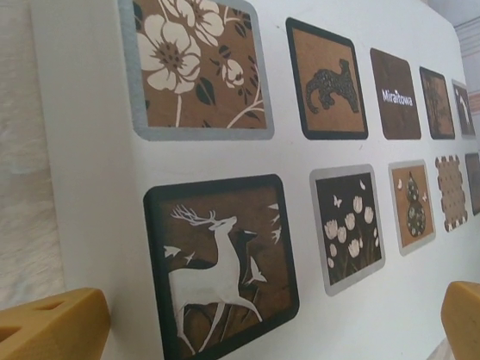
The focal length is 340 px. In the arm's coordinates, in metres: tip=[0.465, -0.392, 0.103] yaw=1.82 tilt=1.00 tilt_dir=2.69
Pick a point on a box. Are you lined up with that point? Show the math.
Box: pixel (358, 318)
Where the gripper would land if lowered vertically: (271, 299)
Offset right in the image ≈ 0.039 m
Offset up in the image ≈ -0.009 m
Image right, in the arm's axes = (cos(yaw), sin(yaw)) = (cos(1.82), sin(1.82)) = (-0.247, 0.969)
Image up, in the arm's axes = (-sin(yaw), cos(yaw)) = (-0.969, -0.247)
Move = offset right × image right + offset up × image up = 0.039 × (-0.247, 0.969) + (-0.009) × (-0.969, -0.247) = (-0.001, 0.040) m
Target = tip + move = (0.465, -0.392) + (-0.001, 0.040) = (0.464, -0.352) m
Length of the move = √((-0.001)² + 0.040²) = 0.040 m
Lined up (within 0.02 m)? 0.040 ≥ 0.02, so no
